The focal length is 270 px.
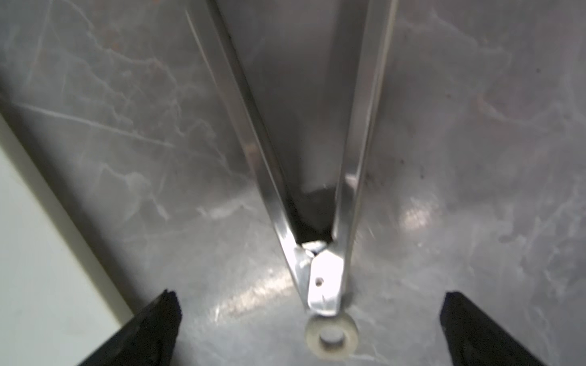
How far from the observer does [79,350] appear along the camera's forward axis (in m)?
0.158

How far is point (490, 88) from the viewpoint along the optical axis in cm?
10.3

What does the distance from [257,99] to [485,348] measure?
0.106m

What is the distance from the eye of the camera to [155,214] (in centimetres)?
13.4

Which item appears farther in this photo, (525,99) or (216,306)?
(216,306)

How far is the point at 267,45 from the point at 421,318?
14.1cm

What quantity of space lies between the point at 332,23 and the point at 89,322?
18.0 centimetres

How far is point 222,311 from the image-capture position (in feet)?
0.481

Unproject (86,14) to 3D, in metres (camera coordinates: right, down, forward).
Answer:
(-0.085, -0.066, 0.110)

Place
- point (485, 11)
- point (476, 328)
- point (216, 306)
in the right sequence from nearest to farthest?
1. point (476, 328)
2. point (485, 11)
3. point (216, 306)

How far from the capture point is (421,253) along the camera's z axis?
0.418 ft

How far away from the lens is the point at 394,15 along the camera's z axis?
9.9 centimetres

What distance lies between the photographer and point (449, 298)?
88 millimetres

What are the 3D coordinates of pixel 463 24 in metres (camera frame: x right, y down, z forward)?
(0.067, -0.059, 0.097)

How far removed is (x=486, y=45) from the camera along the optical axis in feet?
0.324

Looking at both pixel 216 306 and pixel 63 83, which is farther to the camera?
pixel 216 306

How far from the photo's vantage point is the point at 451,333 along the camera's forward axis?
0.080m

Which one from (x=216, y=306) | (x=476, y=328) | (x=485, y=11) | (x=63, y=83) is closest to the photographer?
(x=476, y=328)

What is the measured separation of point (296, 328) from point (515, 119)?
136 mm

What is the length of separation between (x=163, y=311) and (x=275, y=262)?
52 mm

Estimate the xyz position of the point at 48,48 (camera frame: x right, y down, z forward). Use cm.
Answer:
(-10.3, -5.4, 11.5)

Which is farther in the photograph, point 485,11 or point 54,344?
point 54,344

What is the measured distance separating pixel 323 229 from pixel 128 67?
0.109 meters
